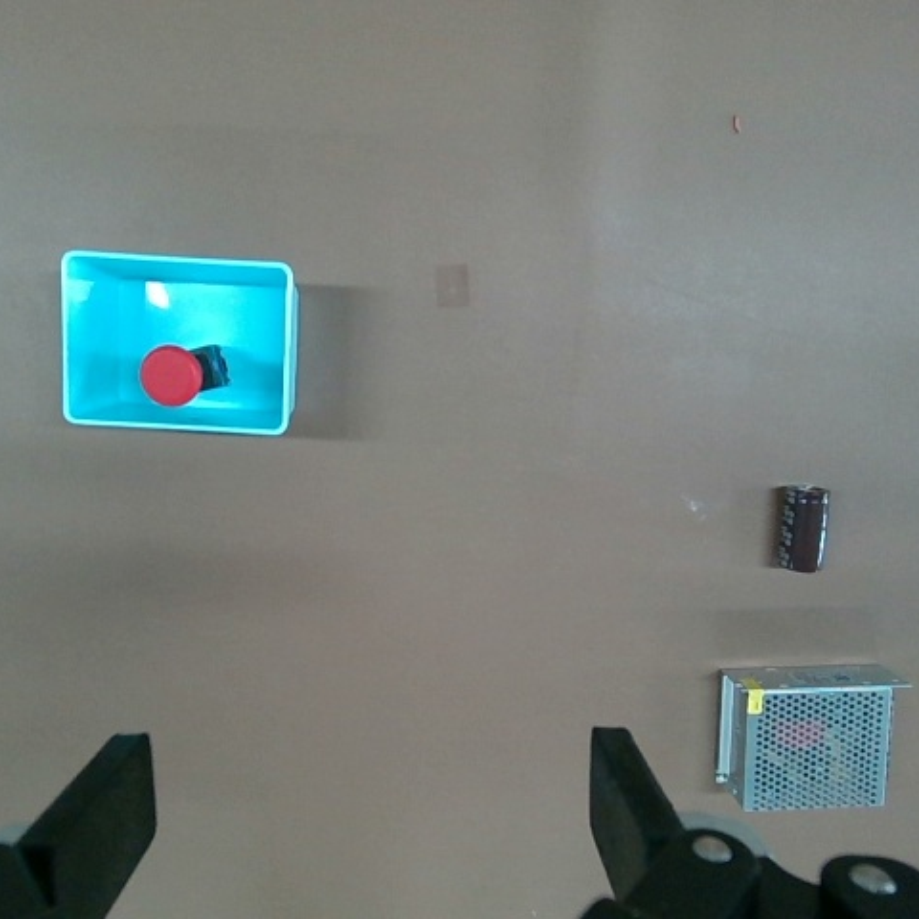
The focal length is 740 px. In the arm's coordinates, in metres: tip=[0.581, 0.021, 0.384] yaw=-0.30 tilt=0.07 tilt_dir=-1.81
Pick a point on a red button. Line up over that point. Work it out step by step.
Red button: pixel (169, 376)
Spot straight below the gripper: (407, 468)
Gap right in the picture ≈ -0.147 m
Gap up in the picture ≈ 0.074 m
Picture right, in the arm's axes = (cos(yaw), sin(yaw)) = (cos(-0.30), sin(-0.30)) = (0.955, -0.296)
Picture up, in the arm's axes = (-sin(yaw), cos(yaw)) = (0.296, 0.955)
Move = gap right · picture right + gap up · picture up = -0.147 · (0.955, -0.296) + 0.074 · (0.296, 0.955) = (-0.118, 0.114) m
New position = tip + move = (0.581, 0.021) + (-0.118, 0.114) = (0.463, 0.135) m
Distance to move = √((-0.118)² + 0.114²) = 0.164 m
Lined up already (within 0.02 m)? 0.164 ≥ 0.02, so no
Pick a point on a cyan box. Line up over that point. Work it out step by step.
Cyan box: pixel (177, 261)
Spot straight below the gripper: (407, 468)
Gap right in the picture ≈ -0.140 m
Gap up in the picture ≈ 0.145 m
Picture right, in the arm's axes = (cos(yaw), sin(yaw)) = (cos(-0.30), sin(-0.30)) = (0.955, -0.296)
Picture up, in the arm's axes = (-sin(yaw), cos(yaw)) = (0.296, 0.955)
Move = gap right · picture right + gap up · picture up = -0.140 · (0.955, -0.296) + 0.145 · (0.296, 0.955) = (-0.091, 0.180) m
New position = tip + move = (0.581, 0.021) + (-0.091, 0.180) = (0.490, 0.201) m
Distance to move = √((-0.091)² + 0.180²) = 0.202 m
Lined up already (within 0.02 m)? 0.202 ≥ 0.02, so no
